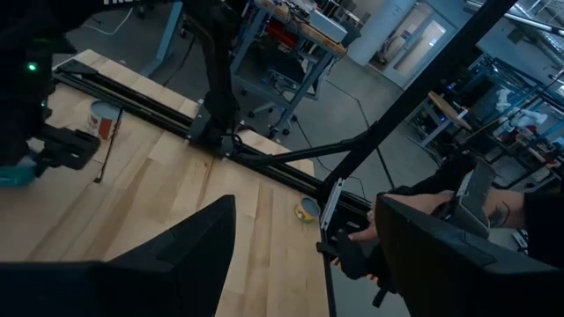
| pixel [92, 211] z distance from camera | 19 inches |
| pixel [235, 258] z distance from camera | 23 inches |
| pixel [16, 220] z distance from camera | 15 inches |
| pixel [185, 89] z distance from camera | 100 inches |
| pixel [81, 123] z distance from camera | 24 inches |
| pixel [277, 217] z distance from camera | 29 inches |
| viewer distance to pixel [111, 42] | 95 inches |
